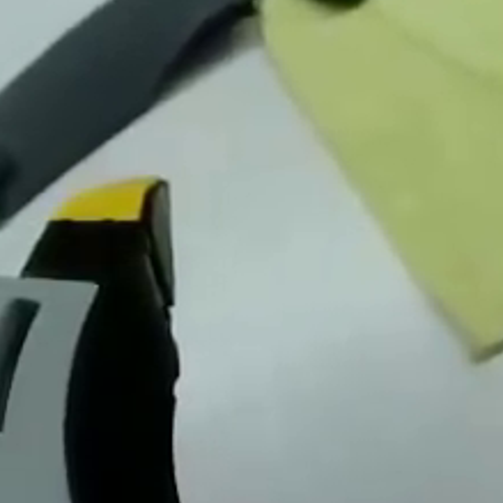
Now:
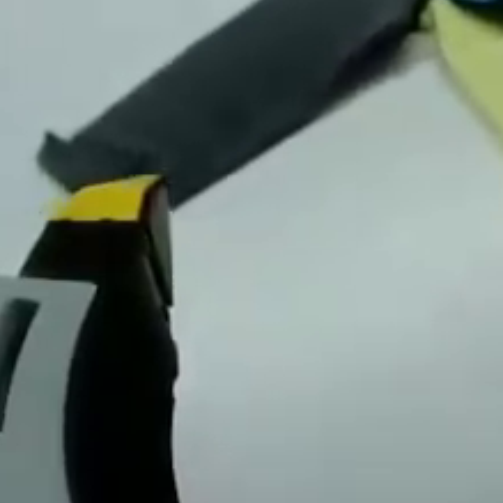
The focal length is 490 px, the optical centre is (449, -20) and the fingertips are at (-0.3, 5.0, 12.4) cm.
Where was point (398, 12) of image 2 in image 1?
out of view
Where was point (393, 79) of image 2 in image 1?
[225, 65]
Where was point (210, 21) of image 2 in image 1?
[78, 15]
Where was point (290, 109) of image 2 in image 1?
[128, 99]
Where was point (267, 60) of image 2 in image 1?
[119, 49]
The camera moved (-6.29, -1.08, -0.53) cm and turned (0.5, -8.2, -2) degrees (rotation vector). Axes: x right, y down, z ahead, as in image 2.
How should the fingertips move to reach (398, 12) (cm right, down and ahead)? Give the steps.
Match in image 1: out of view, so can't triangulate
Depth by eye ≈ 30.7 cm
Right of the camera = (x − centre x) × depth ÷ focal length = (398 − 449) × 30.7 ÷ 490 = -3.2 cm
Down from the camera = (y − centre y) × depth ÷ focal length = (12 − (-20)) × 30.7 ÷ 490 = 2.0 cm
From the fingertips = (right, down, depth) − fingertips = (-3.2, 2.0, 30.7) − (-0.3, 5.0, 12.4) = (-2.9, -3.0, 18.3) cm
Between the fingers? no
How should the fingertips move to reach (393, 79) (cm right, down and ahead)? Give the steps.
Match in image 1: (225, 65)
Lens distortion: too large to triangulate
Depth by eye ≈ 28.4 cm
Right of the camera = (x − centre x) × depth ÷ focal length = (393 − 449) × 28.4 ÷ 490 = -3.2 cm
Down from the camera = (y − centre y) × depth ÷ focal length = (79 − (-20)) × 28.4 ÷ 490 = 5.7 cm
From the fingertips = (right, down, depth) − fingertips = (-3.2, 5.7, 28.4) − (-0.3, 5.0, 12.4) = (-2.9, 0.7, 16.0) cm
Between the fingers? no
